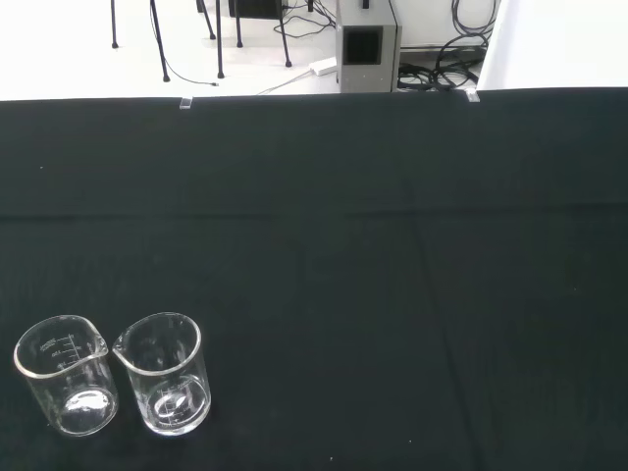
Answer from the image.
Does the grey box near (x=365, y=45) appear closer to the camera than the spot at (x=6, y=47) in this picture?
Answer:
Yes.
